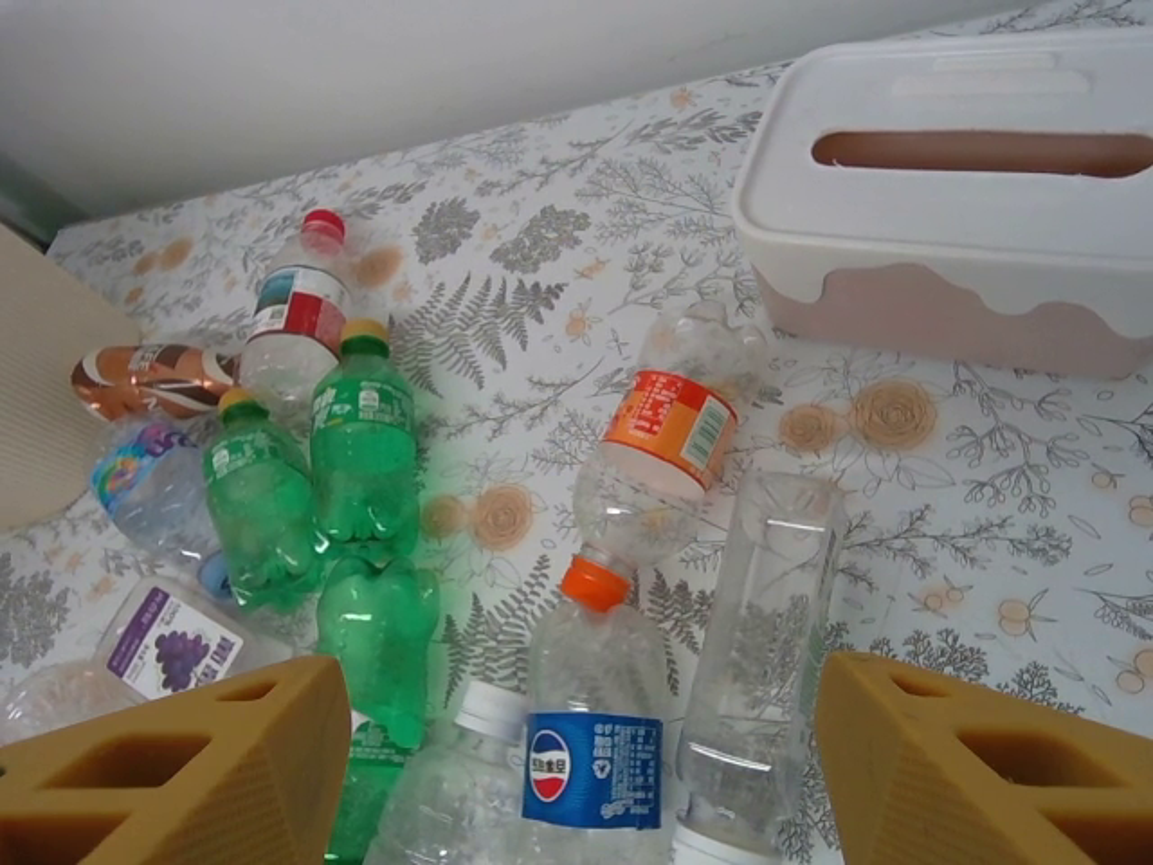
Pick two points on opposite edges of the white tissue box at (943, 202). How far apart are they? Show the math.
Actual span ~ 14.7 cm
Edge pixels: (943, 40), (943, 357)
Span in the image = 357 - 40 = 317 px
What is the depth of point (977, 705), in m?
0.075
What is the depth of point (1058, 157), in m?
0.293
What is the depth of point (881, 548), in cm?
32.6
